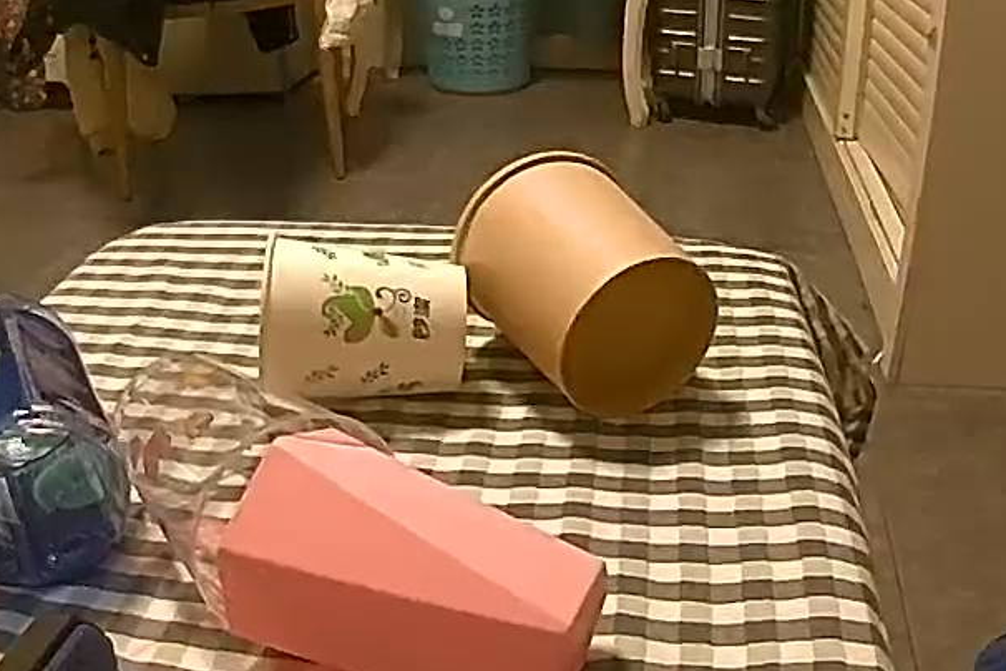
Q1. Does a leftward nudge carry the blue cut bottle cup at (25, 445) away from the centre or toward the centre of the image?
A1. away from the centre

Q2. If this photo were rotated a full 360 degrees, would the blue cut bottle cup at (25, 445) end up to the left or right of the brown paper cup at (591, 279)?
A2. left

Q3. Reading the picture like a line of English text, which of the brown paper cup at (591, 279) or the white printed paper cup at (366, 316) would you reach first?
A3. the white printed paper cup

